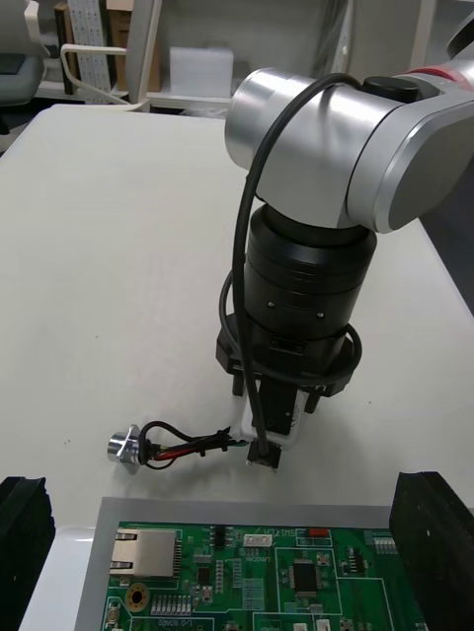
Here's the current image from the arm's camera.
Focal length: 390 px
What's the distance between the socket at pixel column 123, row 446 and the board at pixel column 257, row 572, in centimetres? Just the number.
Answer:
19.9
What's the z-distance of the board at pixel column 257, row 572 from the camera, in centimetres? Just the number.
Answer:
16.2
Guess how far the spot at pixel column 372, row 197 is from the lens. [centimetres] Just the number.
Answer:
19.4
